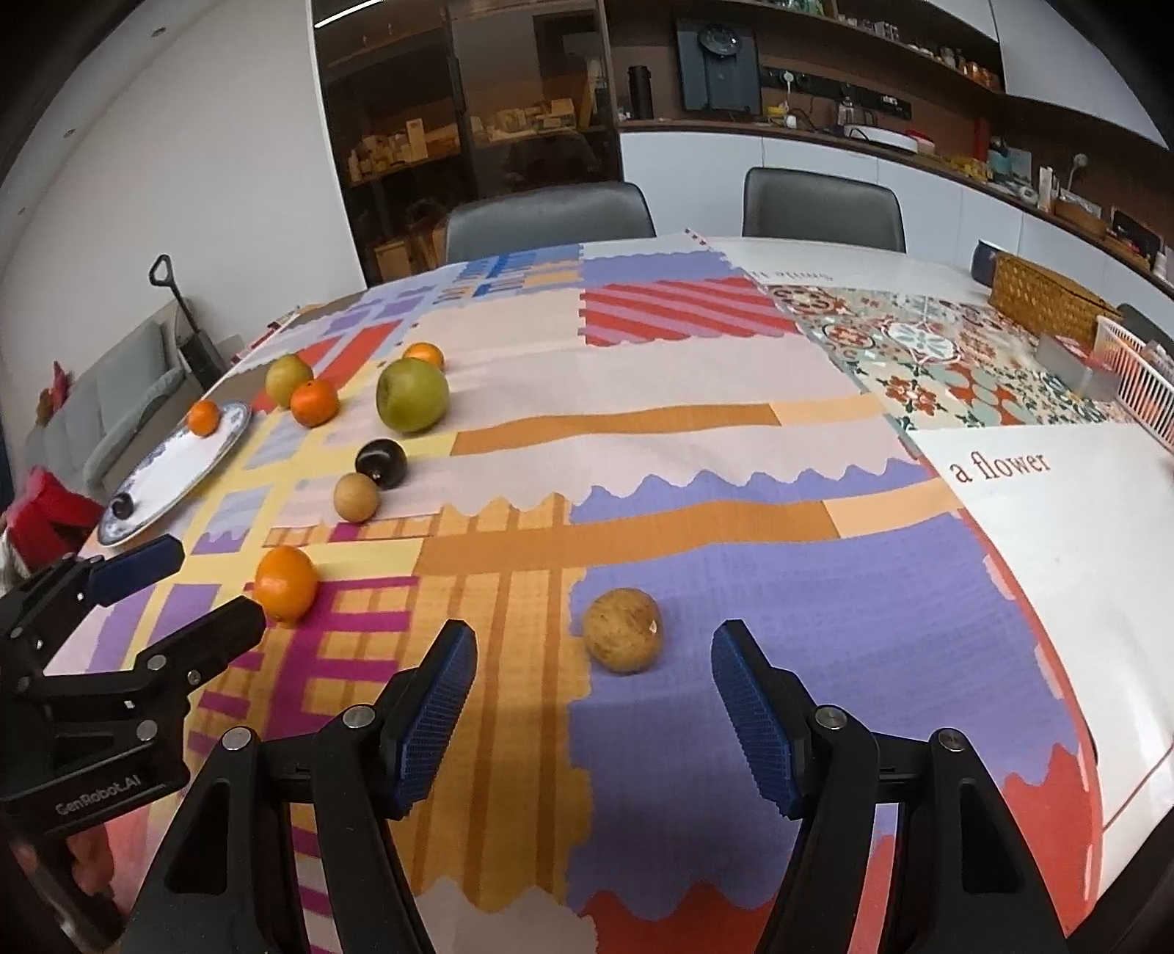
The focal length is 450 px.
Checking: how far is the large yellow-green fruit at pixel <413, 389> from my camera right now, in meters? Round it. about 0.25 m
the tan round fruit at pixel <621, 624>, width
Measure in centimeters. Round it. about 3 cm
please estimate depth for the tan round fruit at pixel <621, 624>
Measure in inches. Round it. about 6 in
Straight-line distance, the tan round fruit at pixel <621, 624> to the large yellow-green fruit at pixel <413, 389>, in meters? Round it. about 0.19 m
